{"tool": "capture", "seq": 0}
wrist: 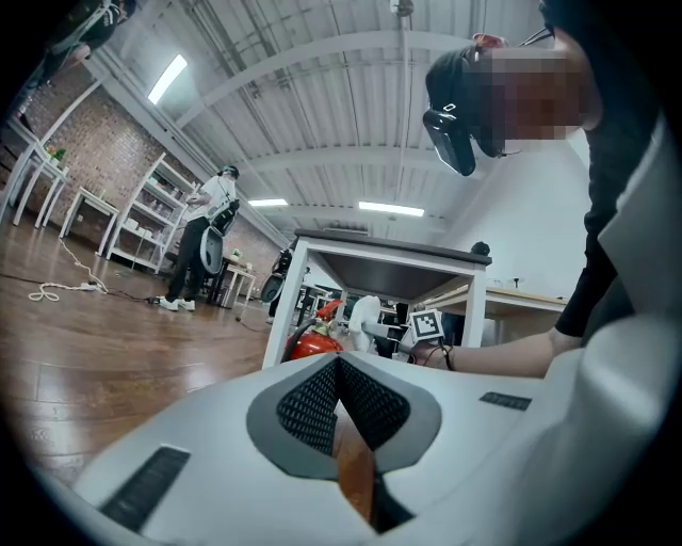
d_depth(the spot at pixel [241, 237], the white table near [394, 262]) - 3.98 m.
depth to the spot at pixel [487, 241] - 1.96 m.
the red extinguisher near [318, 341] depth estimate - 0.31 m.
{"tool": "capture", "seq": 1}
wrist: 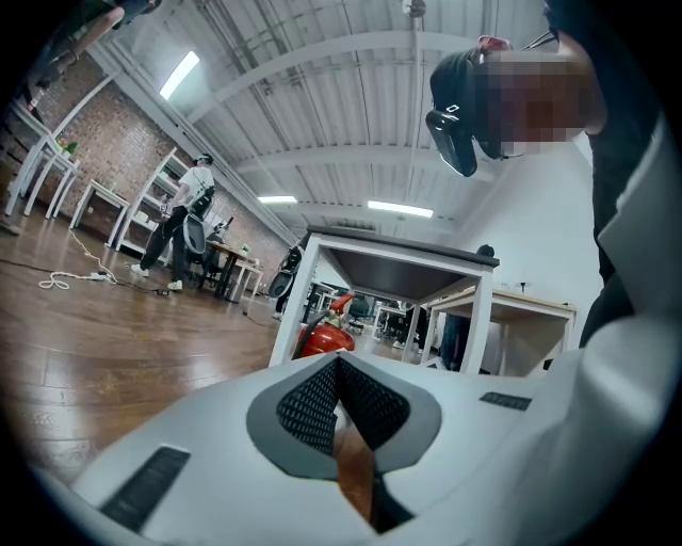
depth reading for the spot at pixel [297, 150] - 2.68 m.
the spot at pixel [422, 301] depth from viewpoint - 1.35 m.
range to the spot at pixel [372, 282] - 1.30 m.
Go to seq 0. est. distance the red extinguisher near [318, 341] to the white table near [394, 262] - 0.42 m.
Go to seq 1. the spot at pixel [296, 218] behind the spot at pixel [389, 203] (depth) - 2.43 m.
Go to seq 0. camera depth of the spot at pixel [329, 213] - 4.20 m.
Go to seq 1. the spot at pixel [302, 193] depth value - 4.16 m.
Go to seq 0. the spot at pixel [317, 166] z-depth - 2.98 m.
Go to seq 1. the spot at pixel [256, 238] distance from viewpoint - 4.98 m.
